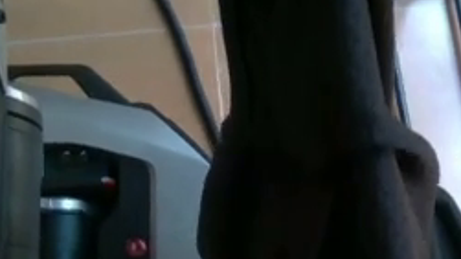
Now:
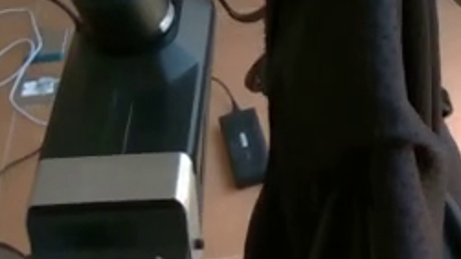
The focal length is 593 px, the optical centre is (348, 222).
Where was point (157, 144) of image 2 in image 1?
out of view
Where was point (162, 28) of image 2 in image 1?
out of view
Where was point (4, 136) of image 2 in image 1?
out of view
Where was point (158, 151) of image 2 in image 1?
out of view
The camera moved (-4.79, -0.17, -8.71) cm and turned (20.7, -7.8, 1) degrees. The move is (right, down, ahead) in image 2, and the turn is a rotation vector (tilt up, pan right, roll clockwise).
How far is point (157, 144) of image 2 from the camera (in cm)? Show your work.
Match in image 1: out of view, so can't triangulate
Depth by eye: about 54.1 cm
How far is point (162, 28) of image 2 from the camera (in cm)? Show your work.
Match in image 1: out of view, so can't triangulate
Depth by eye: about 57.8 cm
